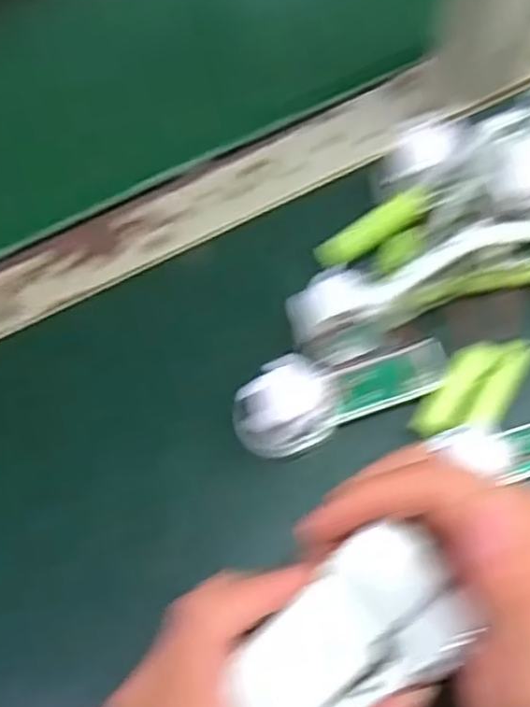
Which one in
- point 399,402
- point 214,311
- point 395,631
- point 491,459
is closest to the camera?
point 395,631

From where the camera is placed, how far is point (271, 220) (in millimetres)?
504

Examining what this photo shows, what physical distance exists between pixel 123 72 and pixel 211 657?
1.650 feet

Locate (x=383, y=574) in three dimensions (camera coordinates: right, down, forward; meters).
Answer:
(0.041, 0.076, 0.234)

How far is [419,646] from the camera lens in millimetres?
227

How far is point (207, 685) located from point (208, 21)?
0.533 meters

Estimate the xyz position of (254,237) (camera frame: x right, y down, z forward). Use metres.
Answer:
(-0.006, -0.071, 0.499)

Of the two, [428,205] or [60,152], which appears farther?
[60,152]

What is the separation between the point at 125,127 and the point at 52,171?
68mm

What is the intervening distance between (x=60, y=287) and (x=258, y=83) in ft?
1.066

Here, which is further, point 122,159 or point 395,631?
point 122,159

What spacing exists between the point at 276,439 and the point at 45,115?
1.244ft

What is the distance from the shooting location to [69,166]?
0.607 metres

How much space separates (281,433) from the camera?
1.087ft

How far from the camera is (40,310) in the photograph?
1.273 feet

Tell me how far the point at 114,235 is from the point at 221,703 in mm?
263

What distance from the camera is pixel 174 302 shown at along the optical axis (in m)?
0.484

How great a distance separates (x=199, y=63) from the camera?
625mm

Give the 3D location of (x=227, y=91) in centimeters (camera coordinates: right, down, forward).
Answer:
(-2.8, -20.2, 64.0)

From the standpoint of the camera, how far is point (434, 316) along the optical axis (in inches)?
13.96

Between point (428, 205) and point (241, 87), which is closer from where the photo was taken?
point (428, 205)

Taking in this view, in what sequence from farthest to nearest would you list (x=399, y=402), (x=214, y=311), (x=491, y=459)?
(x=214, y=311) > (x=399, y=402) > (x=491, y=459)

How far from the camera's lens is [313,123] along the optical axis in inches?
17.37
